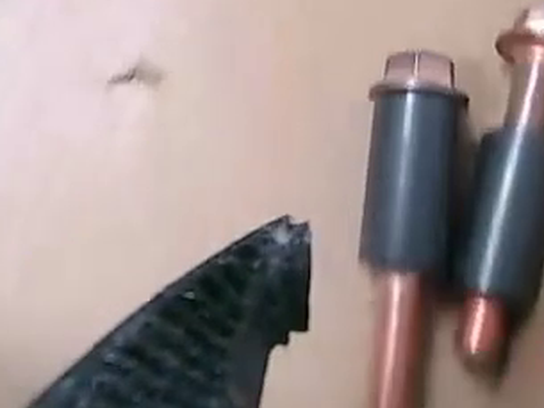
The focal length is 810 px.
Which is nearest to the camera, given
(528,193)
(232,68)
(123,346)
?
(123,346)

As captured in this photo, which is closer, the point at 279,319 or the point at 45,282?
the point at 279,319

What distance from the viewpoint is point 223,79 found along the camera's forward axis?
0.177m

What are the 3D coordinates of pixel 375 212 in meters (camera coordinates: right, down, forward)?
(0.020, 0.002, 0.153)

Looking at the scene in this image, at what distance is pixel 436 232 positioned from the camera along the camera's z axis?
5.97 inches

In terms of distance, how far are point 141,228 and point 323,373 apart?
47mm

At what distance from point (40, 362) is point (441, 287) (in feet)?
0.259

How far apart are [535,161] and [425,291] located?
0.108 ft

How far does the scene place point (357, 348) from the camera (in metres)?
0.164

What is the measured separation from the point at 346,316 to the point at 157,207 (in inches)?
1.77

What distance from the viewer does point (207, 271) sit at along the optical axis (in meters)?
0.115

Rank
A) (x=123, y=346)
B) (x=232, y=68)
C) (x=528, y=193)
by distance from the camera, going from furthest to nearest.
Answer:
(x=232, y=68), (x=528, y=193), (x=123, y=346)

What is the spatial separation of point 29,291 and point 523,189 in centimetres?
9.9

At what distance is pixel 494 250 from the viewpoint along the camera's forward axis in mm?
150

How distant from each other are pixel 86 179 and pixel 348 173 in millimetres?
54

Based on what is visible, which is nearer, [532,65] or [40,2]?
[532,65]

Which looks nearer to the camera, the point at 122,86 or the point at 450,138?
the point at 450,138

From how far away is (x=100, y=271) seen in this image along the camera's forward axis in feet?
0.557

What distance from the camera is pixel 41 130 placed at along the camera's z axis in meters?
0.176

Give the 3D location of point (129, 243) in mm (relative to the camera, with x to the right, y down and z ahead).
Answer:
(-29, 8, 171)

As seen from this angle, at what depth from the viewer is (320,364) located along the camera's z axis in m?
0.164

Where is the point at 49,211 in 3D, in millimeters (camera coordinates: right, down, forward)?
(-45, 1, 173)

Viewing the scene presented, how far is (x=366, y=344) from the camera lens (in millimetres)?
164
